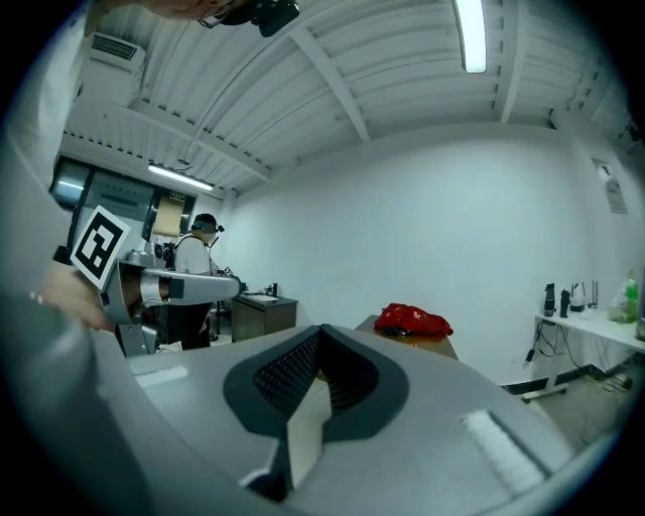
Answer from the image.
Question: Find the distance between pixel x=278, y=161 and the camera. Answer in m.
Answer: 2.218 m

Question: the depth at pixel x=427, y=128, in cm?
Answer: 117.5 cm

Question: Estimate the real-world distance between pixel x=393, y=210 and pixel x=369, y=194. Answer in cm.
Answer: 30.8 cm

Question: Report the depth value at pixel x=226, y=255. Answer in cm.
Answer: 288.3 cm

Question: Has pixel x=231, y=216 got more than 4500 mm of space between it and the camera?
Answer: nope

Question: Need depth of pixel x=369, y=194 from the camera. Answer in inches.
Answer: 57.0 in

